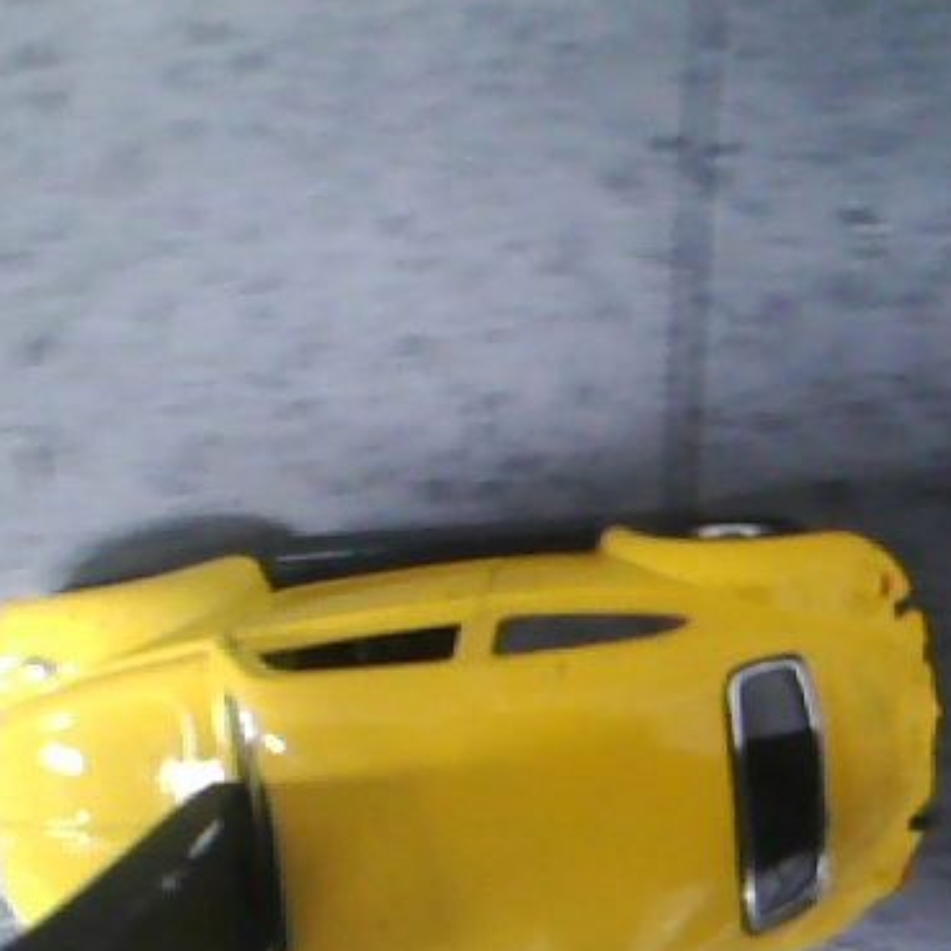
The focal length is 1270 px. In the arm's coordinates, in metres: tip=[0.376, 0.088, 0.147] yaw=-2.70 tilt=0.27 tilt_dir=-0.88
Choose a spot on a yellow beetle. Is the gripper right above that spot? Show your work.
Yellow beetle: at (601, 761)
Spot straight below the gripper: (640, 867)
Gap right in the image ≈ -0.003 m
Gap up in the image ≈ 0.012 m
Image right, in the arm's axes = (cos(yaw), sin(yaw)) = (cos(-2.70), sin(-2.70)) = (-0.904, -0.427)
Image up, in the arm's axes = (-sin(yaw), cos(yaw)) = (0.427, -0.904)
Move = gap right · image right + gap up · image up = -0.003 · (-0.904, -0.427) + 0.012 · (0.427, -0.904) = (0.008, -0.010) m
New position = tip + move = (0.376, 0.088) + (0.008, -0.010) = (0.384, 0.078) m
Distance to move = √(0.008² + (-0.010)²) = 0.013 m
Lined up (within 0.02 m)? 0.013 < 0.02, so yes
